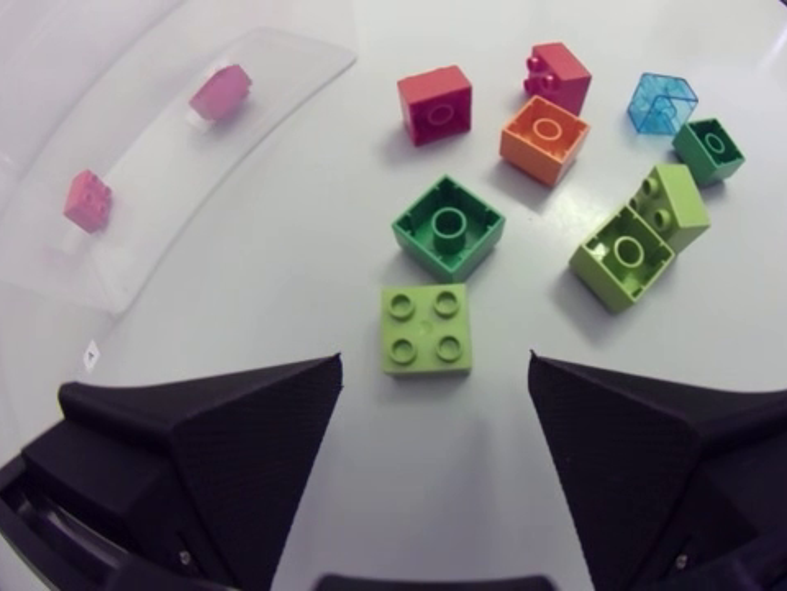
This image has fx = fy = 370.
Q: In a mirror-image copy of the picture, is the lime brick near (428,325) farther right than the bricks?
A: No.
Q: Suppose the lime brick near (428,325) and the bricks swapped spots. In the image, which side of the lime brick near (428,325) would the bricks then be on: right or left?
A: Right.
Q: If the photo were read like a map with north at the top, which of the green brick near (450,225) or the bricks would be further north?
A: The bricks.
